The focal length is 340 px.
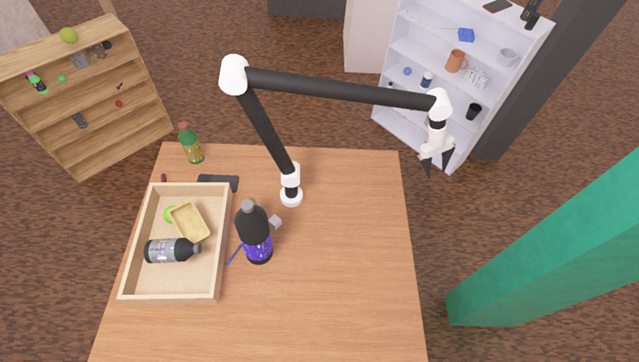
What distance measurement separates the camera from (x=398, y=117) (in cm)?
267.8

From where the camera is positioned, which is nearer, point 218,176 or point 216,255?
point 216,255

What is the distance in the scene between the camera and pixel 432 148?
1019 millimetres

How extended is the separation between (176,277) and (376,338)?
0.622 m

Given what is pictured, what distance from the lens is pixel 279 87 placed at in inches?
30.52

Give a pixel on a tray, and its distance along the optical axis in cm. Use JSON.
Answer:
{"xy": [189, 222], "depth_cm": 109.6}

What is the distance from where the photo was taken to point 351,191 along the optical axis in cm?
124.6

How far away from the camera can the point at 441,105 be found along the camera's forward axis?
87.9cm

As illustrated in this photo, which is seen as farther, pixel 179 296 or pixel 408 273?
pixel 408 273

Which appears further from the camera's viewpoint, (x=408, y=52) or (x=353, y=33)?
(x=353, y=33)

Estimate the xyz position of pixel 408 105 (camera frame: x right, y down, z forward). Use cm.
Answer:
(22.9, -19.4, 87.6)

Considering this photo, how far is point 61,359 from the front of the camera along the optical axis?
168.0 cm

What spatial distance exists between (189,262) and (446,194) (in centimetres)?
178.0

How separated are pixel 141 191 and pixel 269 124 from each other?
169.6 cm

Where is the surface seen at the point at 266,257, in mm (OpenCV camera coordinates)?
(-163, 235, 1052)

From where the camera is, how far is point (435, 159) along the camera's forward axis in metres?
2.464

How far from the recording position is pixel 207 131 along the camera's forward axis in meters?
2.520

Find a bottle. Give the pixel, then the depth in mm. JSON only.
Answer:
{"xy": [191, 144], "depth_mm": 1189}

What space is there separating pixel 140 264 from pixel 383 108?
6.989ft
